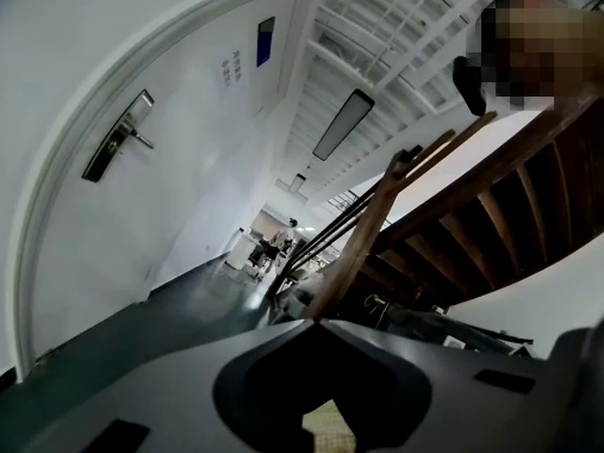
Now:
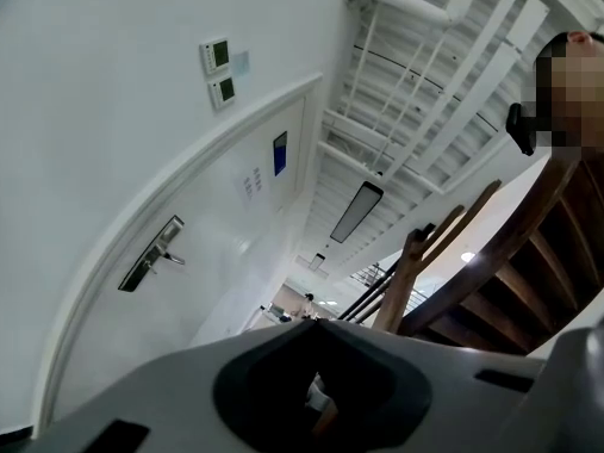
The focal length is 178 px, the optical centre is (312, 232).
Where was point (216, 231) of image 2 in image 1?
[188, 120]
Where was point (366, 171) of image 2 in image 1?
[358, 77]
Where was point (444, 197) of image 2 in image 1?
[437, 118]
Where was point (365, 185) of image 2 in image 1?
[355, 93]
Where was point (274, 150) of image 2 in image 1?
[258, 35]
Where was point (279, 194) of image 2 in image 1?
[259, 91]
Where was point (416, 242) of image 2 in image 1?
[401, 162]
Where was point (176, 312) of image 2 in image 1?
[149, 217]
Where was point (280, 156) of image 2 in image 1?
[264, 44]
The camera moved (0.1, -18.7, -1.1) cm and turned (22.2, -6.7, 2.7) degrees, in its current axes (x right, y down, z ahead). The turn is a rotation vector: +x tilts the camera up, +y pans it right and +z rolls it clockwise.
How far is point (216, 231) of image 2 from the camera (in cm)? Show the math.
Same point in image 1: (188, 120)
Lens distortion: too large to triangulate
Estimated depth ≈ 82.7 cm
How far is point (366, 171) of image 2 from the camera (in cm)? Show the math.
Same point in image 1: (358, 77)
Lens distortion: too large to triangulate
Estimated depth ≈ 135.4 cm
